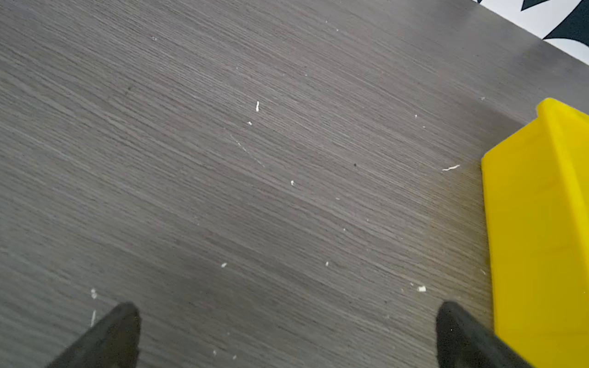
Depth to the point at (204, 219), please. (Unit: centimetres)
Approximately 19.9 cm.

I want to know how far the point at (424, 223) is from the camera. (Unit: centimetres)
25.8 cm, roughly.

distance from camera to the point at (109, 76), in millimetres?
217 mm, roughly.

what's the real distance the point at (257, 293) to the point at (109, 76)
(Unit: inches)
roughly 7.1 in

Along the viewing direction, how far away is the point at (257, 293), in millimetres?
It's roughly 194 mm from the lens.

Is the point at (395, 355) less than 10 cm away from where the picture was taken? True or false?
false

